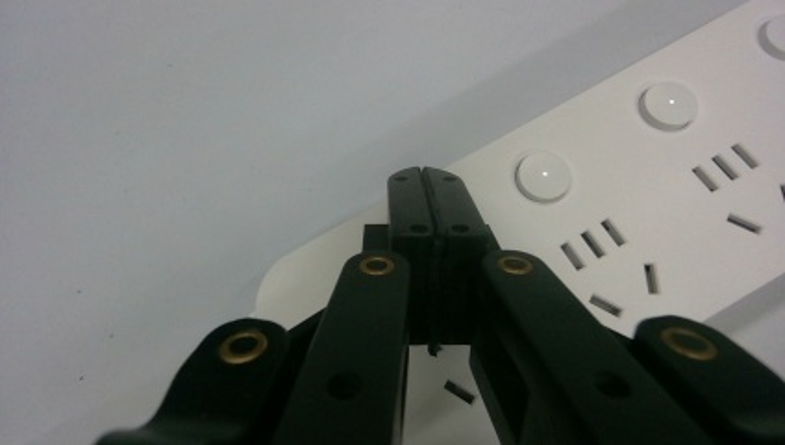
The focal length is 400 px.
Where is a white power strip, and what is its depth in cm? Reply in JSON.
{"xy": [630, 188], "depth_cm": 10.9}
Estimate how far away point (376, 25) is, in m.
0.179
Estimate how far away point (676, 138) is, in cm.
11.2
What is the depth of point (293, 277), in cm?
11.2
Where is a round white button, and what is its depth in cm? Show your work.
Pixel: (669, 102)
Opposite edges: (650, 88), (687, 125)
Size in the image = sqrt((687 - 650)**2 + (125 - 88)**2) = 52 px
Physical size ~ 1.4 cm
Distance from the camera = focal length * physical size / size in the image = 400 * 1.4 / 52 = 10.8 cm
